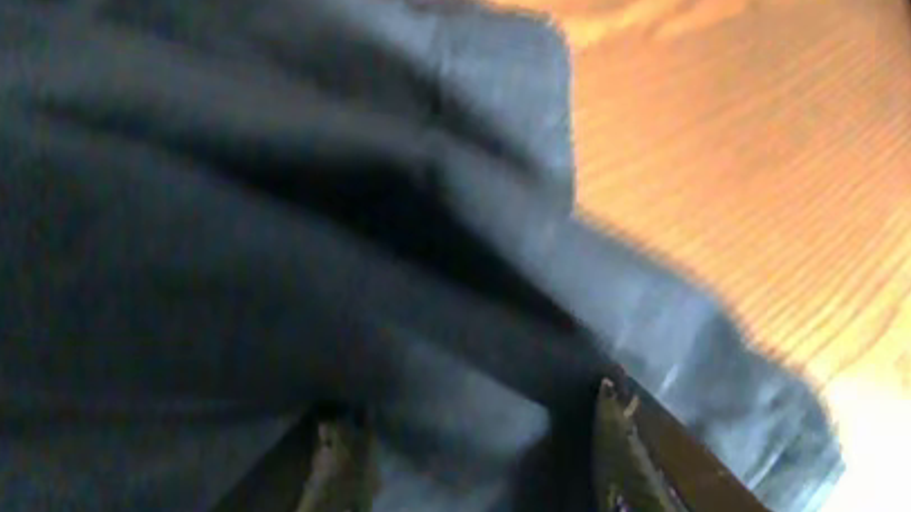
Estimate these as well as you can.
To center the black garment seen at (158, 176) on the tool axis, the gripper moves 6.2 cm to the left and 0.8 cm up.
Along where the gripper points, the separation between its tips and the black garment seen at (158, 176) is 5.2 cm.
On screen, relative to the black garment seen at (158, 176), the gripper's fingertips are lower.
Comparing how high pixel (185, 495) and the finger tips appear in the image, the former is lower.
